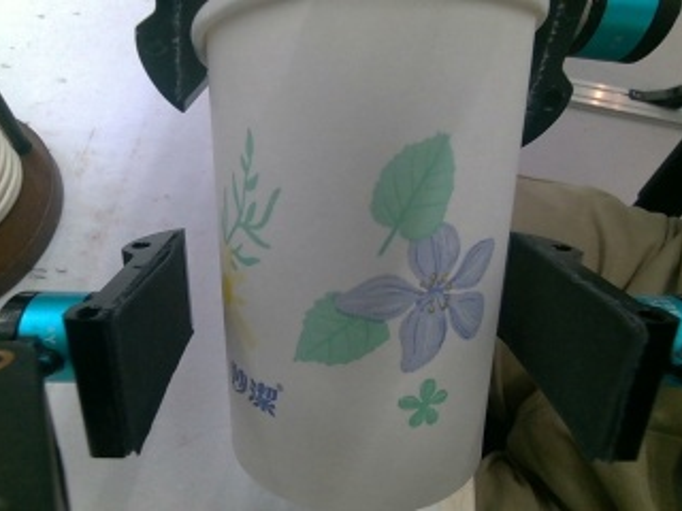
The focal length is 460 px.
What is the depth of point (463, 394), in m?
0.07
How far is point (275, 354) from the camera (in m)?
0.06
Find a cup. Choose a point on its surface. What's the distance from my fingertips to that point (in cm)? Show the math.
Where the fingertips would meet: at (342, 286), depth ≈ 11.4 cm
Cup: at (367, 94), depth ≈ 5.2 cm
Ahead = object depth - fingertip depth = 5.2 - 11.4 = -6.2 cm
Right of the fingertips ≈ -0.2 cm
Down from the fingertips ≈ -2.6 cm
Total distance = √(ahead² + right² + down²) = √((-6.2)² + (-0.2)² + (-2.6)²) = 6.7 cm
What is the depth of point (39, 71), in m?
0.24
